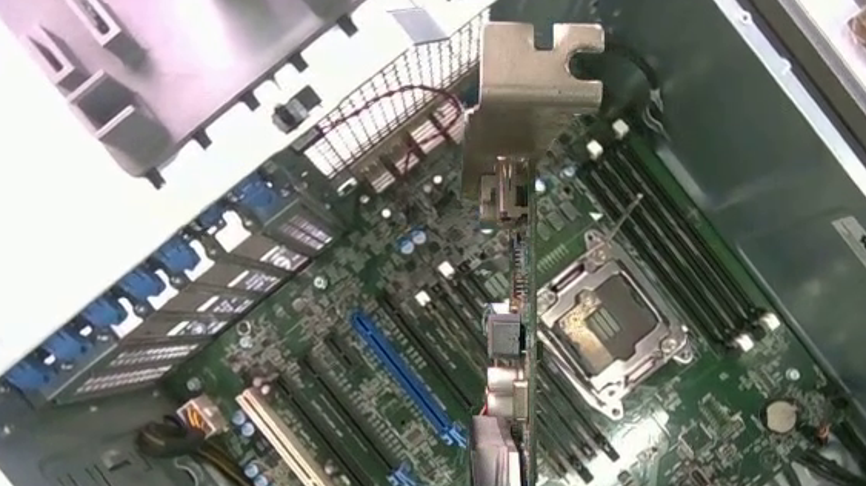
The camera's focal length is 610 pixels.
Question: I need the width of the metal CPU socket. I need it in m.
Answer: 0.082

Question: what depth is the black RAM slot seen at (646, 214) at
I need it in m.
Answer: 0.373

